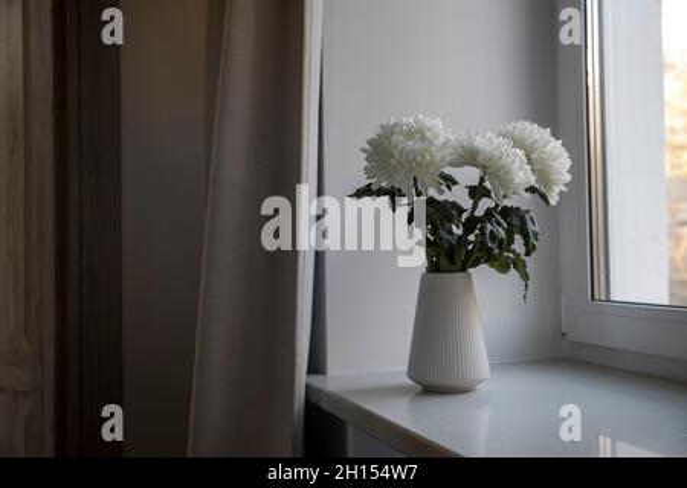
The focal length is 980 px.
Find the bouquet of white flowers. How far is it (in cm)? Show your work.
Position in the image: (489, 194)
Edge pixels: (365, 156), (554, 205)
Apparent size = √((554 − 365)² + (205 − 156)²) = 195 px
Physical size ≈ 31.3 cm
Depth = focal length × physical size ÷ apparent size = 980 × 31.3 ÷ 195 = 157.3 cm
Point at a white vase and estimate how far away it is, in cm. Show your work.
Position in the image: (448, 336)
Edge pixels: (446, 273), (449, 392)
Apparent size = √((449 − 446)² + (392 − 273)²) = 119 px
Physical size ≈ 19.2 cm
Depth = focal length × physical size ÷ apparent size = 980 × 19.2 ÷ 119 = 158.1 cm
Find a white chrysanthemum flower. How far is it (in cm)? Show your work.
Position in the image: (408, 154)
Edge pixels: (365, 168), (452, 139)
Apparent size = √((452 − 365)² + (168 − 139)²) = 92 px
Physical size ≈ 14.3 cm
Depth = focal length × physical size ÷ apparent size = 980 × 14.3 ÷ 92 = 152.3 cm
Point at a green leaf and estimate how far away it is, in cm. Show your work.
Position in the image: (521, 272)
Edge pixels: (516, 253), (525, 302)
Apparent size = √((525 − 516)² + (302 − 253)²) = 50 px
Physical size ≈ 8.3 cm
Depth = focal length × physical size ÷ apparent size = 980 × 8.3 ÷ 50 = 162.7 cm
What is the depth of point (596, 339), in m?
1.82
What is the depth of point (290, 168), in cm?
170.2
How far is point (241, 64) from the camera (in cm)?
170.6
